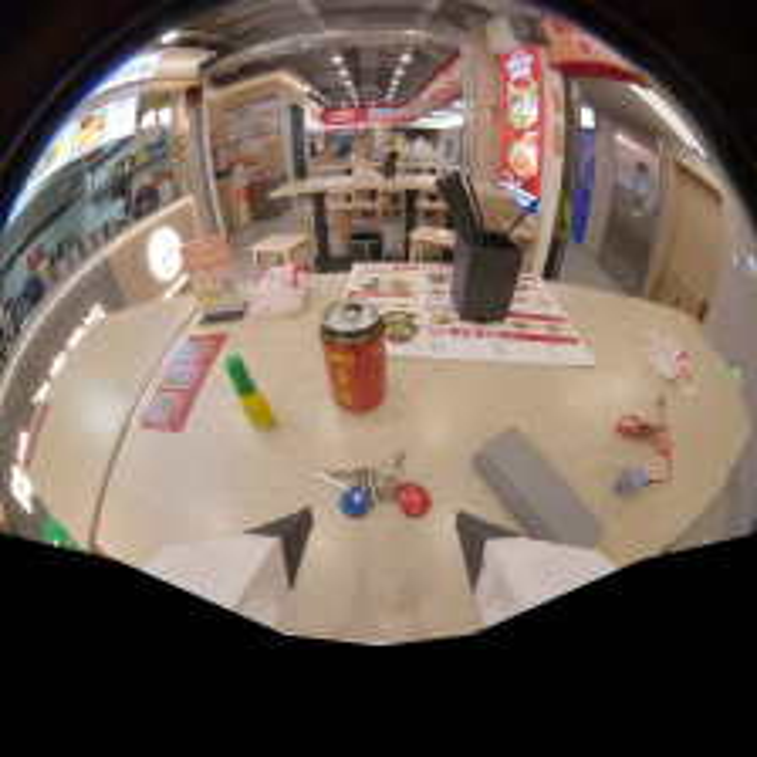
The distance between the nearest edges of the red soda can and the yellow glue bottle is 6.6 cm.
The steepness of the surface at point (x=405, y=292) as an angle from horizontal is 0°.
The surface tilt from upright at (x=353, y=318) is 86°.
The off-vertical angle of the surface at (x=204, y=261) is 1°.
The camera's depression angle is 47°.
